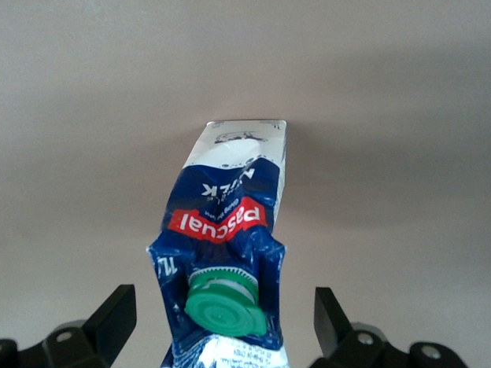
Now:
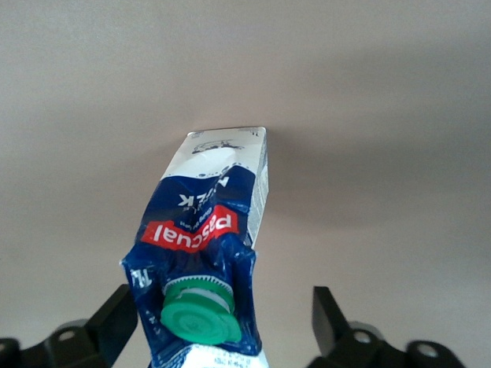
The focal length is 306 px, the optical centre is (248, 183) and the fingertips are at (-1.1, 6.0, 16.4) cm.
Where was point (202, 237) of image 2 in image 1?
[228, 228]
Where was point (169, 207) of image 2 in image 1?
[193, 196]
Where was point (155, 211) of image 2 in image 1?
[179, 199]
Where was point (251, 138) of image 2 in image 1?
[273, 130]
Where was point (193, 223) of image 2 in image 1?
[218, 214]
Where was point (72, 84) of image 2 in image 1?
[94, 67]
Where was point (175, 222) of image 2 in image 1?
[200, 212]
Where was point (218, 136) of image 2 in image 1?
[240, 127]
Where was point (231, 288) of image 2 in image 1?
[257, 281]
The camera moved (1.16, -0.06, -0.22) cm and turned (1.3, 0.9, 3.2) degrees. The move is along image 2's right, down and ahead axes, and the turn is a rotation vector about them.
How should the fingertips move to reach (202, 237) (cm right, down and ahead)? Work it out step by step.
Same point in image 1: (228, 228)
Lens distortion: small
Without the rotation = (228, 228) rotated by (-1.3, -0.9, -3.2) degrees = (226, 236)
Disparity in x = 226 - 202 = 24 px
Pixels from centre = 226 - 248 = -22 px
Depth = (focal length * move right - pixels from centre * move ahead) / disparity = (306 * 1.16 - (-22) * (-0.22)) / 24 = (354.96 - 4.84) / 24 = 350.12 / 24 = 14.6 cm
Right of the camera = (x - centre x) * depth / focal length = (202 - 248) * 14.6 / 306 = -2.2 cm
Down from the camera = (y - centre y) * depth / focal length = (237 - 183) * 14.6 / 306 = 2.6 cm
From the fingertips = (right, down, depth) - fingertips = (-2.2, 2.6, 14.6) - (-1.1, 6.0, 16.4) = (-1.1, -3.4, -1.8) cm
Would the fingertips close on that exact spot? no
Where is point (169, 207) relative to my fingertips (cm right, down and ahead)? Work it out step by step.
Same point in image 1: (193, 196)
Lens distortion: small
Without the rotation = (193, 196) rotated by (-1.3, -0.9, -3.2) degrees = (189, 206)
Disparity in x = 189 - 169 = 20 px
Pixels from centre = 189 - 248 = -59 px
Depth = (focal length * move right - pixels from centre * move ahead) / disparity = (306 * 1.16 - (-59) * (-0.22)) / 20 = (354.96 - 12.98) / 20 = 341.98 / 20 = 17.1 cm
Right of the camera = (x - centre x) * depth / focal length = (169 - 248) * 17.1 / 306 = -4.4 cm
Down from the camera = (y - centre y) * depth / focal length = (207 - 183) * 17.1 / 306 = 1.3 cm
From the fingertips = (right, down, depth) - fingertips = (-4.4, 1.3, 17.1) - (-1.1, 6.0, 16.4) = (-3.3, -4.7, 0.7) cm
Would the fingertips close on that exact spot? no
